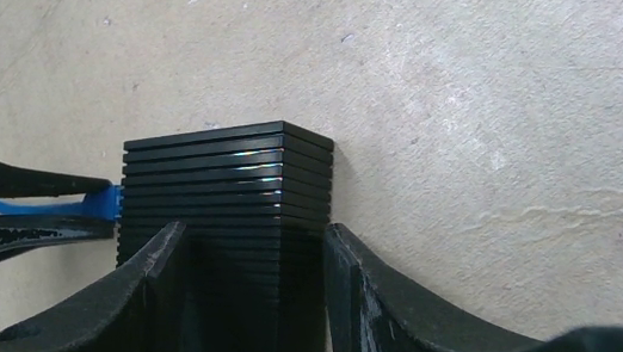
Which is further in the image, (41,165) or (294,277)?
(41,165)

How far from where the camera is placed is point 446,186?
0.143 metres

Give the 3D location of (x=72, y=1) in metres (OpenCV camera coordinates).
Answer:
(-0.121, -0.088, 0.251)

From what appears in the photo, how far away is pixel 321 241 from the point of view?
0.491 ft

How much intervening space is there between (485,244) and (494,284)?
10 millimetres

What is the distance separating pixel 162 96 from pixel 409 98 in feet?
0.338

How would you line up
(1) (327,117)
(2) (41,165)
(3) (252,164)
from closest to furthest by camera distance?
(3) (252,164), (1) (327,117), (2) (41,165)

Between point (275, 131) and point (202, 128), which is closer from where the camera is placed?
point (275, 131)

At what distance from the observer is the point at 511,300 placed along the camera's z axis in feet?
0.426

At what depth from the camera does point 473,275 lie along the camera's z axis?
135 mm

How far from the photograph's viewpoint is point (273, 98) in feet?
0.579

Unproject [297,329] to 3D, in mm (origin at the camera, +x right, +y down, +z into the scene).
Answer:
(-4, 41, 138)

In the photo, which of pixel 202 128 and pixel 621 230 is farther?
pixel 202 128

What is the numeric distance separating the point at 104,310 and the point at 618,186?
0.370ft

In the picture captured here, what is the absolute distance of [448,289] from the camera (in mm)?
138

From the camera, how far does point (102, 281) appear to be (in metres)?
0.105

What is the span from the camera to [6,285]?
0.241 metres

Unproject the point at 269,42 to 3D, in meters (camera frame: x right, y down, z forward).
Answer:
(-0.015, -0.047, 0.181)

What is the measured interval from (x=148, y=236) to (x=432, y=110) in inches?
3.61

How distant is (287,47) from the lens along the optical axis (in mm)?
177

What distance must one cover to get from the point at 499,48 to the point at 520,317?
69 millimetres

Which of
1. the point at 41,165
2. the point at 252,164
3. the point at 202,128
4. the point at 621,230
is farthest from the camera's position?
the point at 41,165

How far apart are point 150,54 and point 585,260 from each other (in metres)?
0.173
